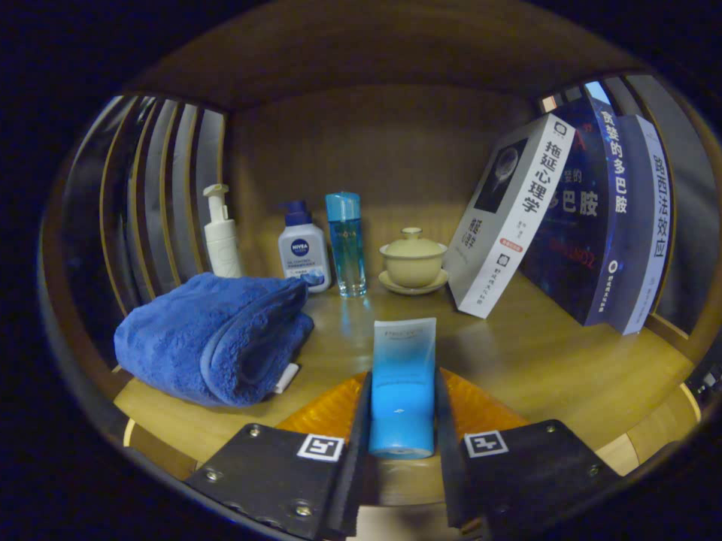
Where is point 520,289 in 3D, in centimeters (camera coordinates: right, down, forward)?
(20.2, 2.7, 26.6)

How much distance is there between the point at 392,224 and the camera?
35.8 cm

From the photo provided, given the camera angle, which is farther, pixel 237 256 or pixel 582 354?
pixel 237 256

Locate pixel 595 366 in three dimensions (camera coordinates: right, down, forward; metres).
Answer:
(0.177, 0.086, 0.110)

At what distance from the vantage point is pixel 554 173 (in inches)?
6.08

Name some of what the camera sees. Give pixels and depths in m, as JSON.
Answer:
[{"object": "warm-toned wooden tabletop", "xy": [556, 368], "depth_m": 0.126}, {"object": "white-spined book", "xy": [511, 219], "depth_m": 0.181}, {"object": "saucer", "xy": [404, 291], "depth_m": 0.280}, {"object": "white pump bottle", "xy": [222, 234], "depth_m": 0.273}, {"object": "dark blue cap", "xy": [298, 216], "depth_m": 0.295}, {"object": "blue-and-white squeeze tube", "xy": [402, 384], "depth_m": 0.113}]

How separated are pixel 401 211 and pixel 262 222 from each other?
0.731 feet

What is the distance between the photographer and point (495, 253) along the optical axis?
0.20m

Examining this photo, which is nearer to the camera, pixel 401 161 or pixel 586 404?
pixel 586 404

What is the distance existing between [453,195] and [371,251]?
0.518ft

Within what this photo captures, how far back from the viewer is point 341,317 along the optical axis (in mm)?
257

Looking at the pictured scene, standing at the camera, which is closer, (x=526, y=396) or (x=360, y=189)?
(x=526, y=396)

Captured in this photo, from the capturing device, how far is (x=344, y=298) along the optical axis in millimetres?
304

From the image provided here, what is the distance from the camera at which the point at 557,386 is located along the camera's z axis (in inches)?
4.29

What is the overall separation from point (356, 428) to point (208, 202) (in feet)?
1.14

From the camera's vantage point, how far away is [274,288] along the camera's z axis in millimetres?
202

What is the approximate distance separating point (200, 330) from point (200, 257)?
0.682 feet

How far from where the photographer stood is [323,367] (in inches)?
6.98
